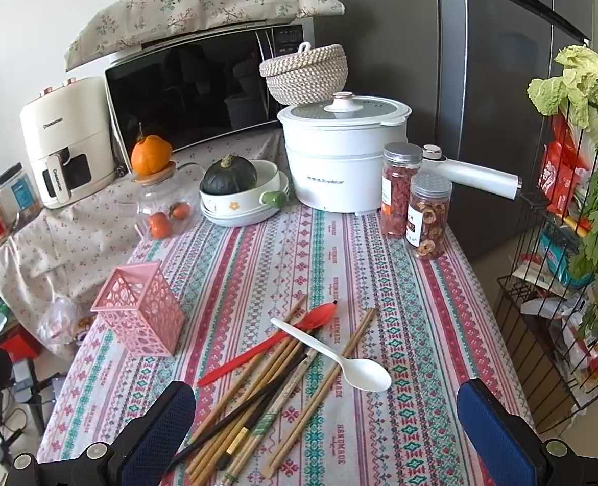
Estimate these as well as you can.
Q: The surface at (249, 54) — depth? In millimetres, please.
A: 611
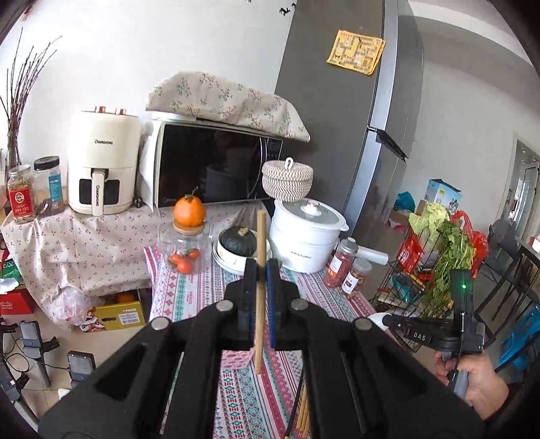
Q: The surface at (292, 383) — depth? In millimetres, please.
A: 285
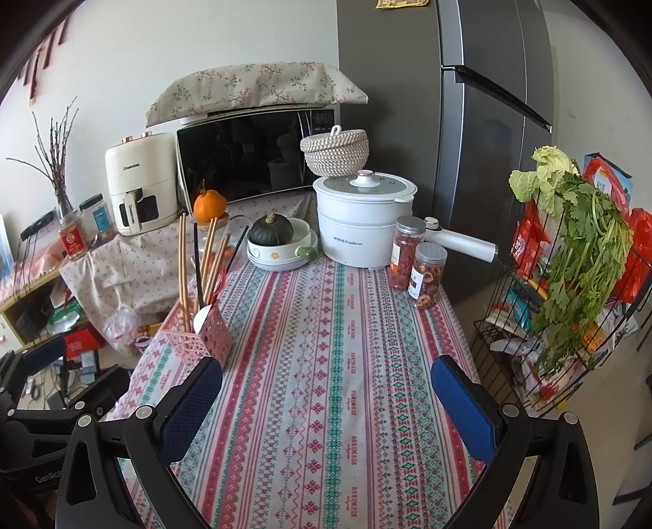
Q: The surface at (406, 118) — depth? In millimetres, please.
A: 590
